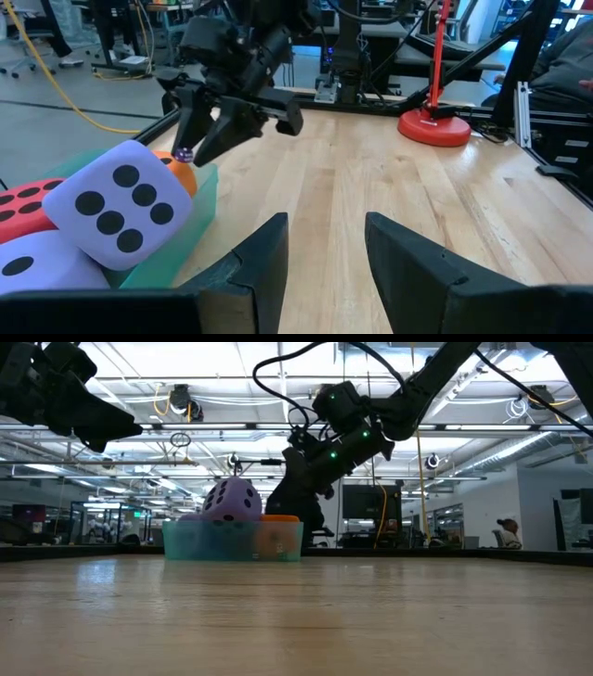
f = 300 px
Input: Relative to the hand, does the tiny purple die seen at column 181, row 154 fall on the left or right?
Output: Left.
